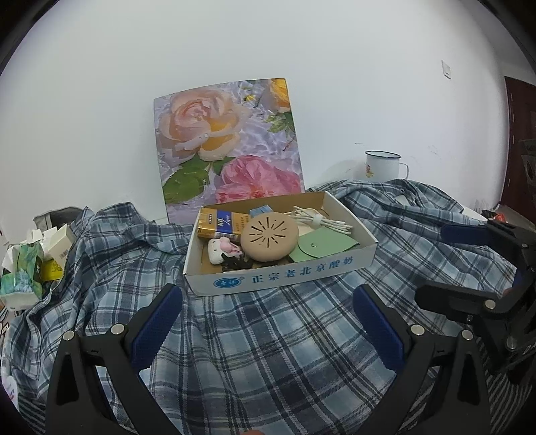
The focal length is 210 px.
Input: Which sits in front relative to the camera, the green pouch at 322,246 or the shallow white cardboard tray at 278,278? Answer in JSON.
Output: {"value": "shallow white cardboard tray"}
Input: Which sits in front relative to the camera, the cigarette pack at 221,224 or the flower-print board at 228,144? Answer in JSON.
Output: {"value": "cigarette pack"}
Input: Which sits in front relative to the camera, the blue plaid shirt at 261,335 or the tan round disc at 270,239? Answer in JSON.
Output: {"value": "blue plaid shirt"}
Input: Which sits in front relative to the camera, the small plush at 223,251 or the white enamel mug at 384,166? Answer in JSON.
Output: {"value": "small plush"}
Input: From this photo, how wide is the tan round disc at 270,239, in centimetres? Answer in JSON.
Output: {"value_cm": 8.0}
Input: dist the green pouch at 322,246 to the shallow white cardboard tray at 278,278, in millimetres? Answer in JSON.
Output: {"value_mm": 80}
